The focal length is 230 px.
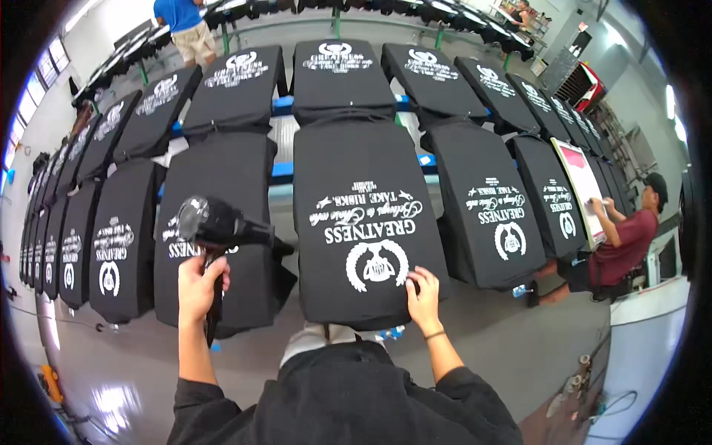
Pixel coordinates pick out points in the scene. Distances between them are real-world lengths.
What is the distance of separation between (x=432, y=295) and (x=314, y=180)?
0.45 m

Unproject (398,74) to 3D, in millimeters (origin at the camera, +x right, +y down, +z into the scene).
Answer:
(249, -757, 965)

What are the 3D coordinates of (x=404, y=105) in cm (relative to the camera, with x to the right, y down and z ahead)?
(25.0, -53.5, 92.4)

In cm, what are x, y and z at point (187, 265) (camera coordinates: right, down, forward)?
(-25.8, 6.8, 29.3)

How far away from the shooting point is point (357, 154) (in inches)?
27.31

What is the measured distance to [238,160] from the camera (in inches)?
26.41

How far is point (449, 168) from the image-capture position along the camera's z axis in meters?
0.73

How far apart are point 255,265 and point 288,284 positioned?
0.521 ft

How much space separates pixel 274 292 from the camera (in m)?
0.62

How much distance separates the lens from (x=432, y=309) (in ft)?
1.58

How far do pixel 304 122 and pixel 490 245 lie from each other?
2.571ft

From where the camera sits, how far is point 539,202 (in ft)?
2.48

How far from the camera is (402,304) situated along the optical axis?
1.921ft

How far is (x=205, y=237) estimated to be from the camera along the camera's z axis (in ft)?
0.92

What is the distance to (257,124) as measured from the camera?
738 mm

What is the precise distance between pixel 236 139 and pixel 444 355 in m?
0.89
